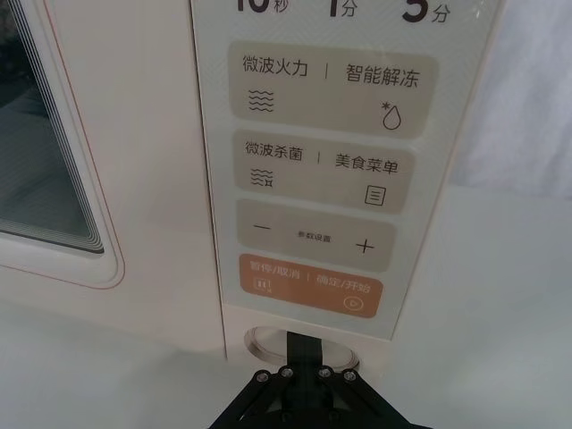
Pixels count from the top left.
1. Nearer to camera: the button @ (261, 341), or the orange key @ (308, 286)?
The orange key is in front.
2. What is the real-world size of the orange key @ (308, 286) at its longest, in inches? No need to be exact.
Somewhere around 2 inches.
